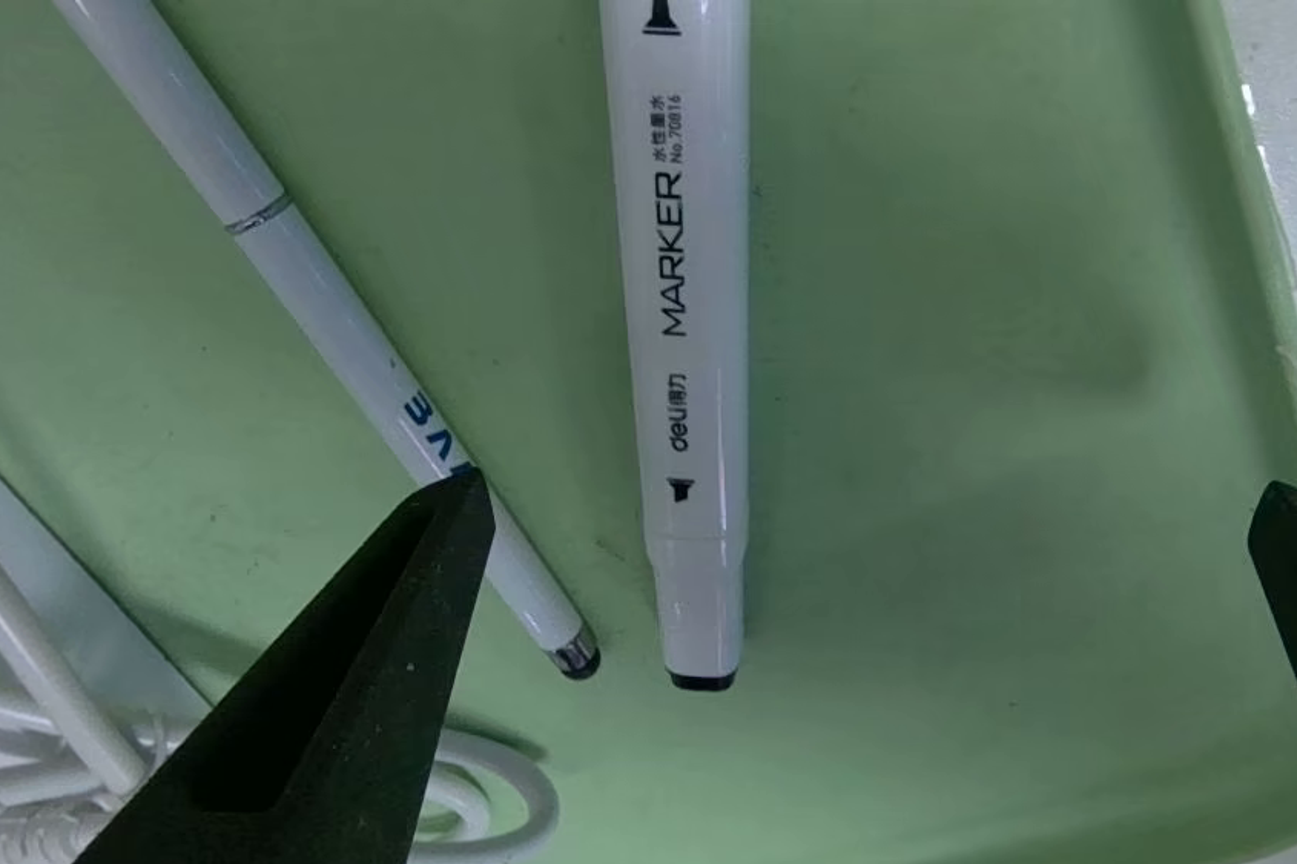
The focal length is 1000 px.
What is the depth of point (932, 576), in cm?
17.0
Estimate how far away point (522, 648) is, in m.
0.19
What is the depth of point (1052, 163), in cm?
12.5
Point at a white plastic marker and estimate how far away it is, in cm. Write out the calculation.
Pixel: (669, 309)
Endpoints: (630, 345), (746, 345)
Apparent span = 746 - 630 = 116 px
Physical span ~ 1.6 cm
Distance from the camera = focal length * physical span / apparent span = 1000 * 1.6 / 116 = 13.8 cm
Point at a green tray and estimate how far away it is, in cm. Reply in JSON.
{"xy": [1003, 734], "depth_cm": 19.6}
